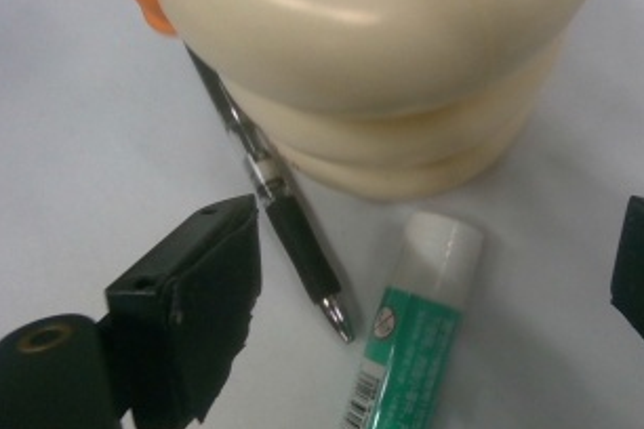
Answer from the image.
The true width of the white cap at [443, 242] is 0.023 metres.
